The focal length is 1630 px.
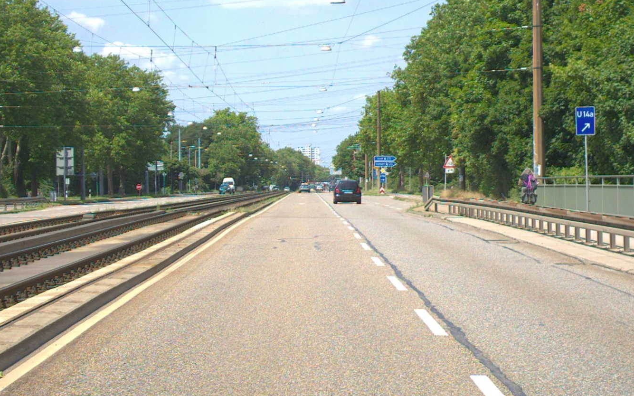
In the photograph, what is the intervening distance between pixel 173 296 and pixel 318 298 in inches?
69.0

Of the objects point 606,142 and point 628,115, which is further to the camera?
point 606,142

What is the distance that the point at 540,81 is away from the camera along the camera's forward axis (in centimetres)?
7419

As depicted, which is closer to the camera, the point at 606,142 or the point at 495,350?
the point at 495,350

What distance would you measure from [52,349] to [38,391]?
2409 millimetres

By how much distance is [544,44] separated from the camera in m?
73.2

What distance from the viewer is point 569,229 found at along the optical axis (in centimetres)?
3744

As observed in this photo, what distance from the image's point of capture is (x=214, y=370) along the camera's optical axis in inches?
478

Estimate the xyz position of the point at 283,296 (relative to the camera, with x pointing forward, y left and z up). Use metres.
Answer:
(19.34, 0.40, -1.16)

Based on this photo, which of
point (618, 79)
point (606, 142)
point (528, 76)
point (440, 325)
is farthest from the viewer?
point (528, 76)

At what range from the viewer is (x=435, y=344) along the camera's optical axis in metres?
14.2

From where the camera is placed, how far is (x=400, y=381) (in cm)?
1157

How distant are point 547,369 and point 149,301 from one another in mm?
7004

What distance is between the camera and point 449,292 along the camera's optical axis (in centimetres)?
2059

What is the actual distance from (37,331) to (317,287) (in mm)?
7486

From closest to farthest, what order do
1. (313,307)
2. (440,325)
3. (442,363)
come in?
(442,363)
(440,325)
(313,307)

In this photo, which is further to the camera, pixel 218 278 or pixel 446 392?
pixel 218 278

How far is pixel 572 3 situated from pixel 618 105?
21999mm

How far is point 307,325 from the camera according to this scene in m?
15.8

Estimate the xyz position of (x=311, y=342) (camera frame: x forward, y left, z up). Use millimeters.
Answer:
(14213, 48, -1253)

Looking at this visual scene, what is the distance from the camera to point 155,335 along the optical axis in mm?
14638

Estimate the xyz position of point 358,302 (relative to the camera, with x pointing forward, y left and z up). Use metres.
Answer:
(18.55, -0.47, -1.18)

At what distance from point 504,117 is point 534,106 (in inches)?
74.5
